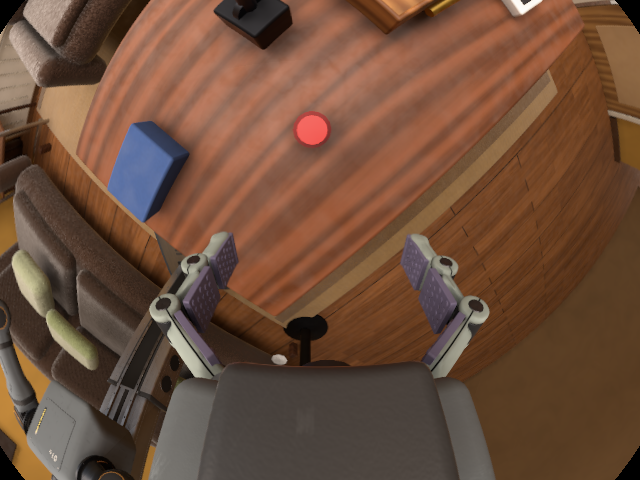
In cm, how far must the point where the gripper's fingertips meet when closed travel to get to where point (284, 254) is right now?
26.2

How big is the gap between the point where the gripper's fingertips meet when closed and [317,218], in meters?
0.226

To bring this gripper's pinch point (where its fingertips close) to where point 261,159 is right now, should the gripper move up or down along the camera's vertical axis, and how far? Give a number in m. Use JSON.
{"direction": "up", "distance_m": 0.122}

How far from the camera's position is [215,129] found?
285 mm

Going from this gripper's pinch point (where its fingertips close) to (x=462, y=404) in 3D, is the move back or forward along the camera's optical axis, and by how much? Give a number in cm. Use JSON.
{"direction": "back", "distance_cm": 10.4}

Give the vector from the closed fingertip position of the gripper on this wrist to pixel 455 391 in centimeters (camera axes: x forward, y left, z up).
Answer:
(-10.1, -3.2, -3.1)

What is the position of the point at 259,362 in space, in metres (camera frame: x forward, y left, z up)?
(1.398, 0.420, -0.850)

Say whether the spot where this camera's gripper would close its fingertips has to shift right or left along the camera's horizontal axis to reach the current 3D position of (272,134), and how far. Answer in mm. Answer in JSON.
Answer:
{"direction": "left", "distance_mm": 67}

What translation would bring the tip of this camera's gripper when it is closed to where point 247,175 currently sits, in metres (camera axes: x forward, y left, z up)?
(0.183, 0.109, 0.102)

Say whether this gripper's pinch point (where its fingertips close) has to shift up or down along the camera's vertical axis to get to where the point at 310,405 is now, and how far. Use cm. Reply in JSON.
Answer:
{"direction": "down", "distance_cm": 1.6}

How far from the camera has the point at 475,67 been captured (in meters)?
0.235

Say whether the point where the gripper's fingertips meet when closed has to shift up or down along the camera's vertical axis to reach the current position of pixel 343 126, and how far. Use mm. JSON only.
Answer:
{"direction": "up", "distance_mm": 164}

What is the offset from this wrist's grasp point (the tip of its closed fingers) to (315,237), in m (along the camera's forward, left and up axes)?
(0.239, 0.007, 0.009)

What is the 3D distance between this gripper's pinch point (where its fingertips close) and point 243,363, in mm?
113

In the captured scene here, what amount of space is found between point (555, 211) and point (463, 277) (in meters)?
1.120

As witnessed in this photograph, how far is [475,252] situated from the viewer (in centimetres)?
137.0

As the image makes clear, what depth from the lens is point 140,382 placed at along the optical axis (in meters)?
0.442

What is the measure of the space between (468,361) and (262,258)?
312.6 centimetres

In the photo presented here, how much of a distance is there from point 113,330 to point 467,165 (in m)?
2.348

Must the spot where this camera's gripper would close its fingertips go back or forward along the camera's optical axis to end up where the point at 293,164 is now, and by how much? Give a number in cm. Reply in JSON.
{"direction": "forward", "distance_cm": 17.9}
